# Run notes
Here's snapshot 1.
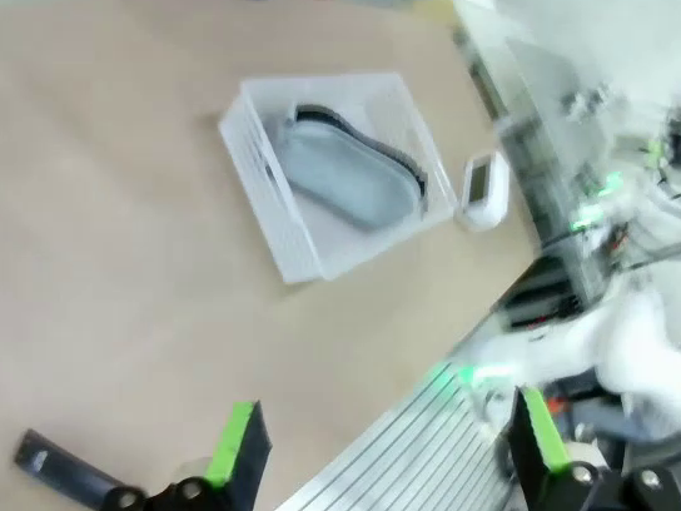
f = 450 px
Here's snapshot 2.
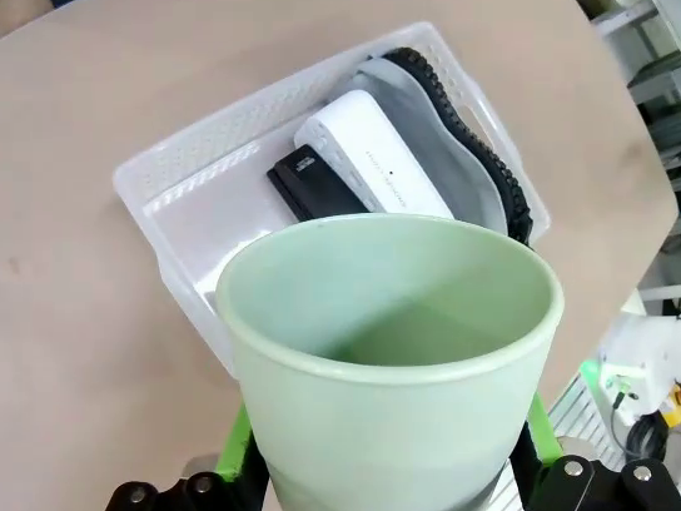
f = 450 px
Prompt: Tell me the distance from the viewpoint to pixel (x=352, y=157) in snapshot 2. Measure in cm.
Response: Roughly 31.5 centimeters

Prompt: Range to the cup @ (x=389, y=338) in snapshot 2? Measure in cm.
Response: Roughly 15.3 centimeters

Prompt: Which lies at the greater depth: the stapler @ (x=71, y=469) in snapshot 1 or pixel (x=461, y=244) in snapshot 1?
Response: Pixel (x=461, y=244) in snapshot 1

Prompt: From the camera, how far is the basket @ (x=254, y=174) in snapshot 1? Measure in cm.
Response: Roughly 46.6 centimeters

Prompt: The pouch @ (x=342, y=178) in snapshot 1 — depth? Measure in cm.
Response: Roughly 52.3 centimeters

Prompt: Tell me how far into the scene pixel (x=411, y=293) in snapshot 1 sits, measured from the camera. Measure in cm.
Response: Roughly 64.1 centimeters

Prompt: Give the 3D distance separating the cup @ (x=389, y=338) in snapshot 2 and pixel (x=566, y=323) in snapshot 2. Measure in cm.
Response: Roughly 41.0 centimeters

